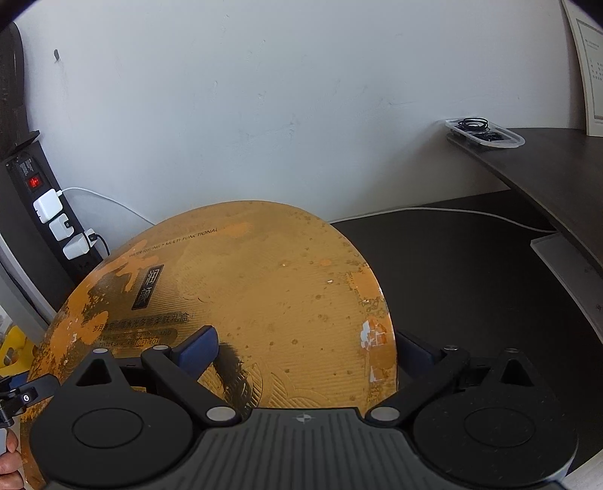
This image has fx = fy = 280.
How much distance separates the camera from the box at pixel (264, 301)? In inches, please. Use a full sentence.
Seen from the camera, the box at pixel (264, 301) lies at a depth of 5.5 inches.
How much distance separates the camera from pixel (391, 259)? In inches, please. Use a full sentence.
Seen from the camera, pixel (391, 259) lies at a depth of 15.0 inches.
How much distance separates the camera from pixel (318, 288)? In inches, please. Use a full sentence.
Seen from the camera, pixel (318, 288) lies at a depth of 5.3 inches.
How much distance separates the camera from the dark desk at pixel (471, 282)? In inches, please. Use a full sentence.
Seen from the camera, the dark desk at pixel (471, 282) lies at a depth of 12.2 inches.
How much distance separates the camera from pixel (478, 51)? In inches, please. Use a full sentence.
Seen from the camera, pixel (478, 51) lies at a depth of 11.3 inches.
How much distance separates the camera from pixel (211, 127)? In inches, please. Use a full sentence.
Seen from the camera, pixel (211, 127) lies at a depth of 15.0 inches.
